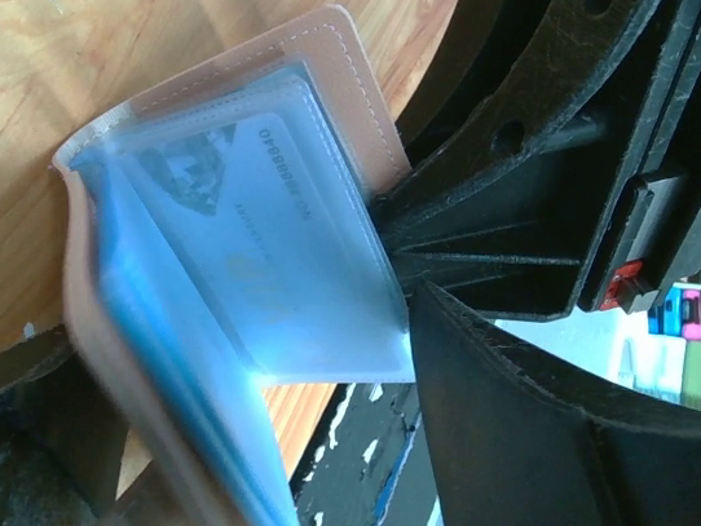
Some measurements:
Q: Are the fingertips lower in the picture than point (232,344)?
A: No.
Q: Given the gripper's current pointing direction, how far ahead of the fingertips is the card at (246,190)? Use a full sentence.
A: Along where the gripper points, the separation between its tips and the card at (246,190) is 5 millimeters.
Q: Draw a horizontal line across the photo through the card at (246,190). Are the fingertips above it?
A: No.
